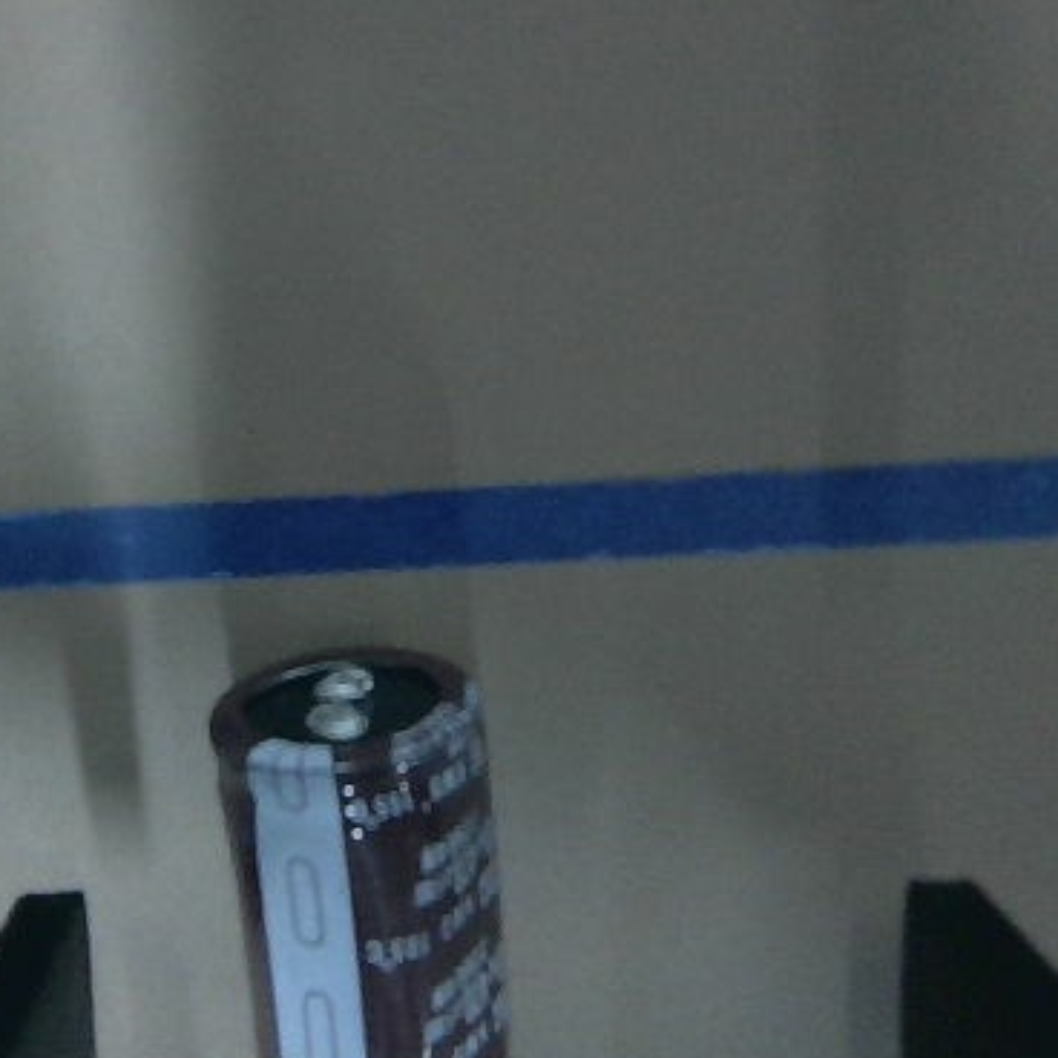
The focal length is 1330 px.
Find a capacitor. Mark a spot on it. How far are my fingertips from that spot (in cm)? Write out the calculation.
Where the fingertips would meet: at (484, 916), depth ≈ 16.0 cm
Capacitor: at (352, 751), depth ≈ 13.6 cm
Ahead = object depth - fingertip depth = 13.6 - 16.0 = -2.4 cm
Right of the fingertips ≈ -1.5 cm
Down from the fingertips ≈ -2.6 cm
Distance = sqrt(ahead^2 + right^2 + down^2) = sqrt((-2.4)^2 + (-1.5)^2 + (-2.6)^2) = 3.8 cm
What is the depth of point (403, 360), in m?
0.15
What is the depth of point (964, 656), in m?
0.16
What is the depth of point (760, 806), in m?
0.17
